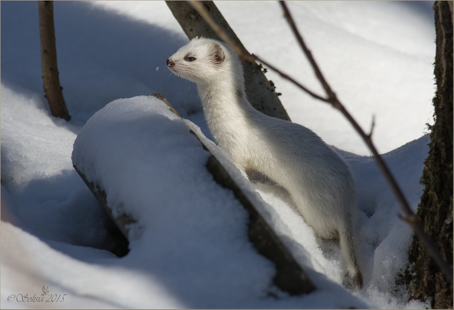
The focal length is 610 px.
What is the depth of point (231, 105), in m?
0.55
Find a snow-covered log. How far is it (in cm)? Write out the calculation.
Position in the image: (139, 157)
Opposite edges: (87, 122), (313, 286)
Size in the image = sqrt((313 - 87)^2 + (286 - 122)^2) = 279 px
Actual size: about 19.0 cm
Depth = focal length * actual size / size in the image = 610 * 19.0 / 279 = 41.5 cm
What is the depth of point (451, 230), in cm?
38.7
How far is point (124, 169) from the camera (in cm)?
41.1
